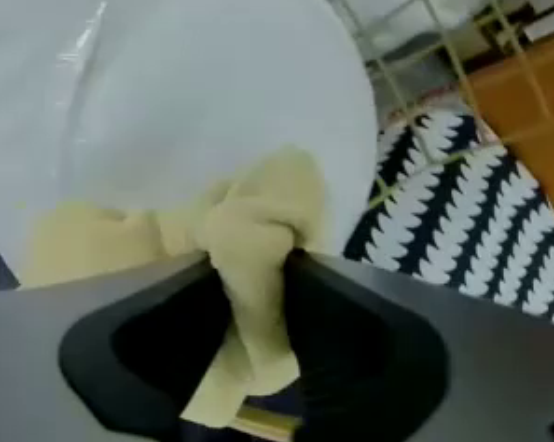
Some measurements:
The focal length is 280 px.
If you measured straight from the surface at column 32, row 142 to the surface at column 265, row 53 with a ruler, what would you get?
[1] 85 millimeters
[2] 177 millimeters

[2]

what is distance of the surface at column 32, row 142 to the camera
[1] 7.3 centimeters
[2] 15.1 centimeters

[2]

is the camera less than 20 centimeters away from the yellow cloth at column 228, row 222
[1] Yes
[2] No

[1]

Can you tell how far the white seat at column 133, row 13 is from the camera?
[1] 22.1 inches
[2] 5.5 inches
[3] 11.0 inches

[2]

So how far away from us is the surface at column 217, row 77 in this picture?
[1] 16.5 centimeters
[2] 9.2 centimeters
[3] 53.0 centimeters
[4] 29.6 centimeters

[1]

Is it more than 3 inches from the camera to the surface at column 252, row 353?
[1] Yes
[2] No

[1]

